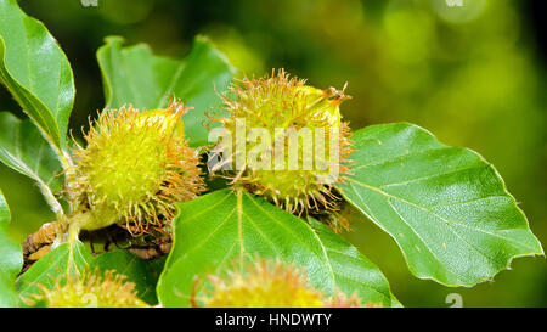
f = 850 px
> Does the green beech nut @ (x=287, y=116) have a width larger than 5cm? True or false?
false
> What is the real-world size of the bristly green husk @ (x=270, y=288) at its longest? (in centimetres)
2.5cm
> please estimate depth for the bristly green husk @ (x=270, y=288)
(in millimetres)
121mm
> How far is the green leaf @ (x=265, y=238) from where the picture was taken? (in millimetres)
147mm
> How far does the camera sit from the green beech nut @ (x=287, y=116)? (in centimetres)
15.5cm
